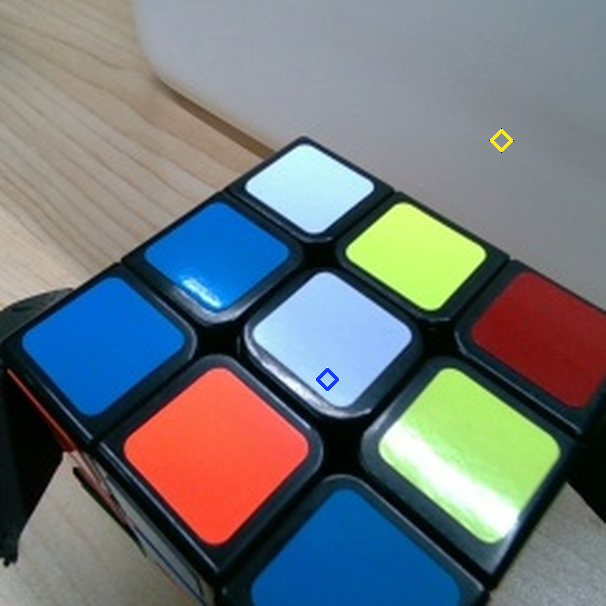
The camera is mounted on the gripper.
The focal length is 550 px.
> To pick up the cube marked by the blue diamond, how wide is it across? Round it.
Around 2 centimeters
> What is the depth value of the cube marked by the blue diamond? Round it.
Around 7 centimeters
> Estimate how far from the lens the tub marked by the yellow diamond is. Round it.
Around 12 centimeters
